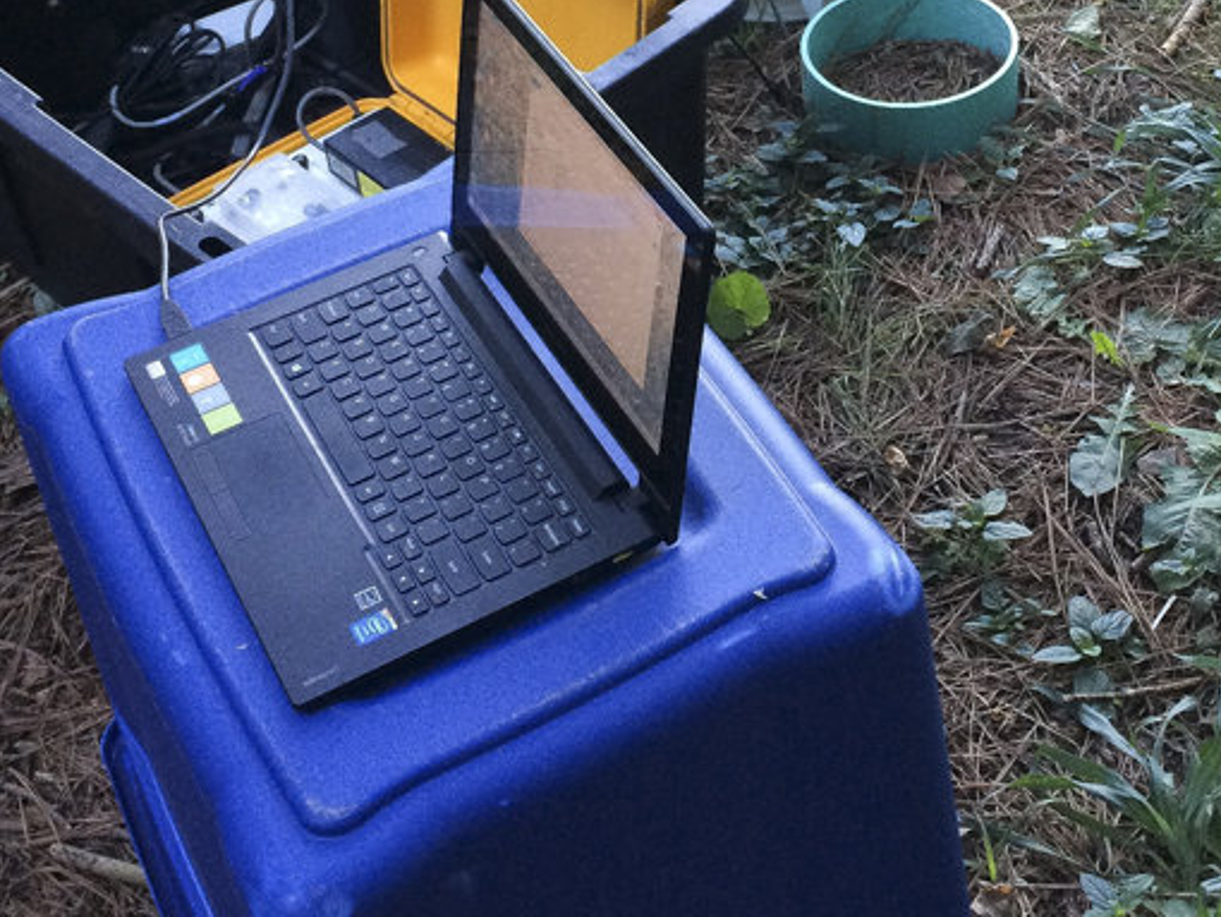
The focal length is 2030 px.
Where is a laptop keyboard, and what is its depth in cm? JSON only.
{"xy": [422, 441], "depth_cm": 118.0}
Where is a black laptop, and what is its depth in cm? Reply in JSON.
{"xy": [451, 384], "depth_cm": 120.5}
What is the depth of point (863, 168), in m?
1.80
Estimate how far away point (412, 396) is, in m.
1.20
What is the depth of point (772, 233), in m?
1.75
